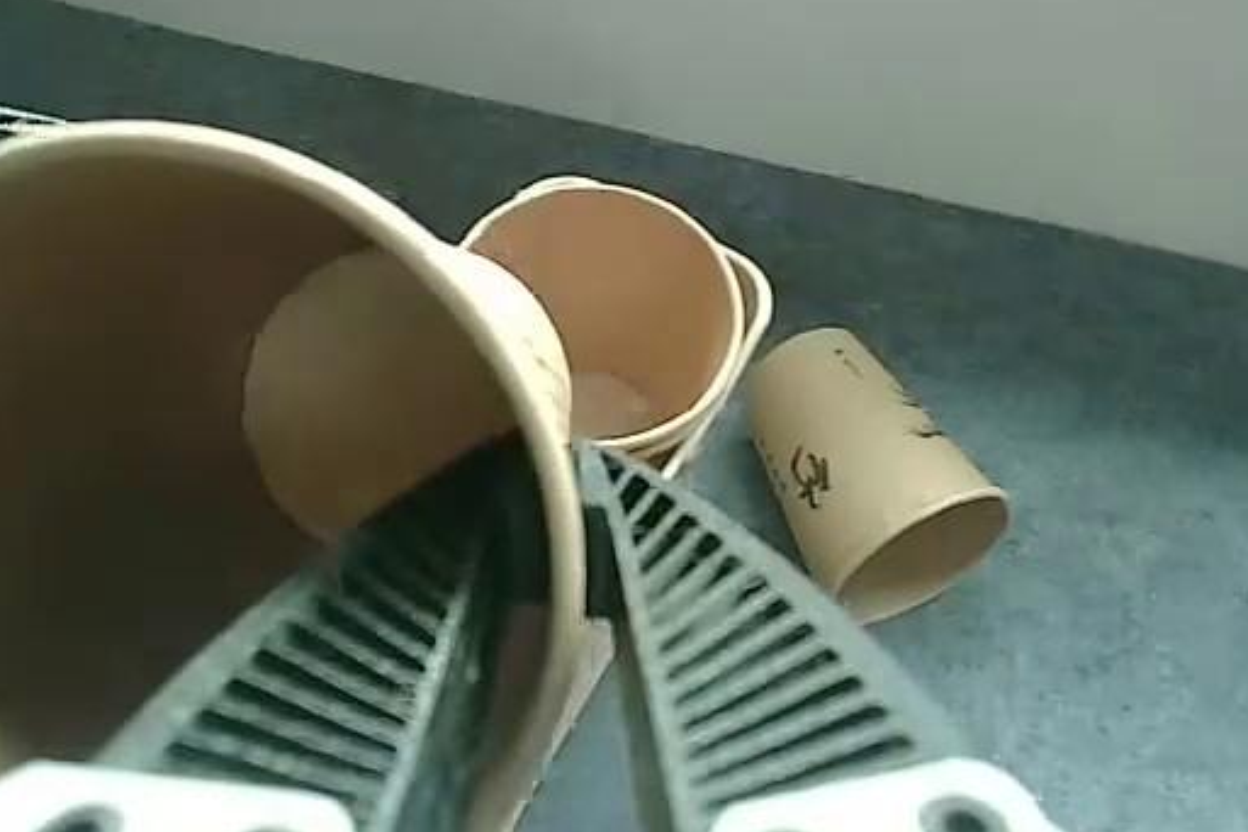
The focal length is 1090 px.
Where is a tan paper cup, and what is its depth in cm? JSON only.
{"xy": [889, 509], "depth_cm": 35.5}
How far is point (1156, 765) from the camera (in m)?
0.369
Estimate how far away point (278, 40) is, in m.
0.519
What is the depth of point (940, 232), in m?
0.518
